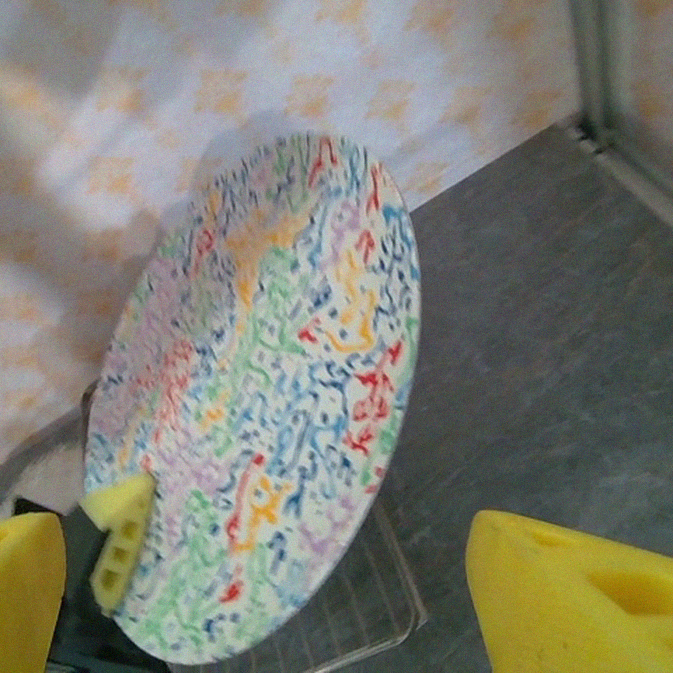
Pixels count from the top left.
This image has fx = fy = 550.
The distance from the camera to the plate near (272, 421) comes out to 22.8 cm.
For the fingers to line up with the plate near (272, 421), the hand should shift 0.3 cm right.
